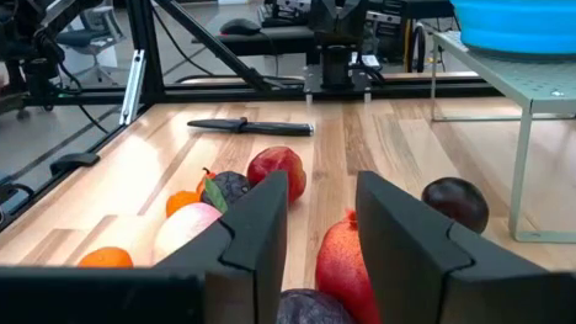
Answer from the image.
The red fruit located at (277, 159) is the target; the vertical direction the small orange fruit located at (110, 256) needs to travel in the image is up.
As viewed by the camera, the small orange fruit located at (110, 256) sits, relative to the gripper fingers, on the left.
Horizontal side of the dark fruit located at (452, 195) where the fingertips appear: left
